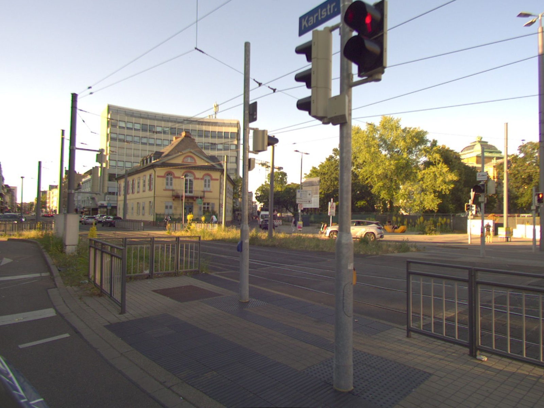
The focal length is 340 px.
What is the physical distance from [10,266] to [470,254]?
61.5 feet

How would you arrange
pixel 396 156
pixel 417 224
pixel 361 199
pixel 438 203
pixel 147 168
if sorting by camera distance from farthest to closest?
pixel 361 199
pixel 396 156
pixel 438 203
pixel 147 168
pixel 417 224

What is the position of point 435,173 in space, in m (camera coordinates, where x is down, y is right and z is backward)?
(-5.20, 28.68, -58.94)

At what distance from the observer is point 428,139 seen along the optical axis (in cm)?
6497

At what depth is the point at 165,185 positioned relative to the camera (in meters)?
51.1

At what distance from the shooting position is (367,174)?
63.0 metres

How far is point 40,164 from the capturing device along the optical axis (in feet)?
110

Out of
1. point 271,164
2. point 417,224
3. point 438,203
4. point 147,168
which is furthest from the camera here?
point 438,203

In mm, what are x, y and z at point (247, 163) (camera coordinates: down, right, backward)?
(-701, -427, -5957)

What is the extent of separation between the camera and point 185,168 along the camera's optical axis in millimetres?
51600

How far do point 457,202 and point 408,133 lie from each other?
22235 millimetres

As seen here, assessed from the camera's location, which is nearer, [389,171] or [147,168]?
[147,168]

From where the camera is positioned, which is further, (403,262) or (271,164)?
(271,164)

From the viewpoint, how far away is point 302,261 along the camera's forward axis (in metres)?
12.3

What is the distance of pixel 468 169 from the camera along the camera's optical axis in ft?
256

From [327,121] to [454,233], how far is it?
4756 centimetres

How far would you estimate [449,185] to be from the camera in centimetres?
6896

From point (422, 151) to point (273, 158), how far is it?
50.1 meters

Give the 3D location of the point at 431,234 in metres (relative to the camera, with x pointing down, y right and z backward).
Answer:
(3.62, 19.42, -40.80)

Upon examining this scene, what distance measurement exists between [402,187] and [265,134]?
226 feet

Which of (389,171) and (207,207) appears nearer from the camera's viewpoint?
(207,207)

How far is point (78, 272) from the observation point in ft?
29.0

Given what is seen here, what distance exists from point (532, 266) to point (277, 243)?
12.1 metres
